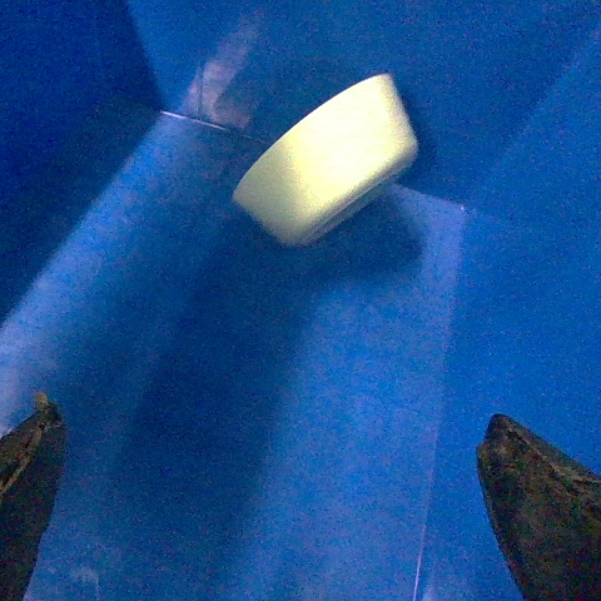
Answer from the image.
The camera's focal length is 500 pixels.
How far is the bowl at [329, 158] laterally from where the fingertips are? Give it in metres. Right: 0.044 metres
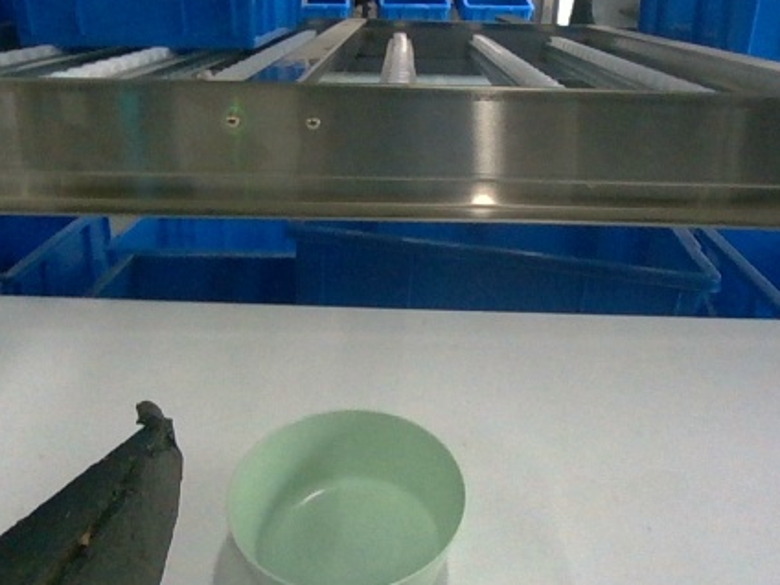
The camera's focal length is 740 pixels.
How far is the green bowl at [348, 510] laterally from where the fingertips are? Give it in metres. Left: 0.053 metres
